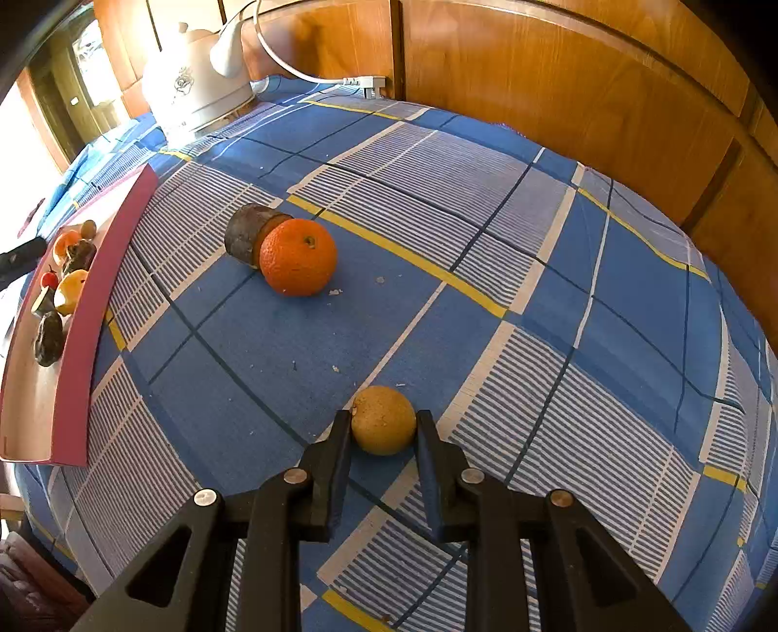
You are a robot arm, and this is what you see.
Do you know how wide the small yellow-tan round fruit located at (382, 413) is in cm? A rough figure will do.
About 2 cm.
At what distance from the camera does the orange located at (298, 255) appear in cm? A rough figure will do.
About 13 cm.
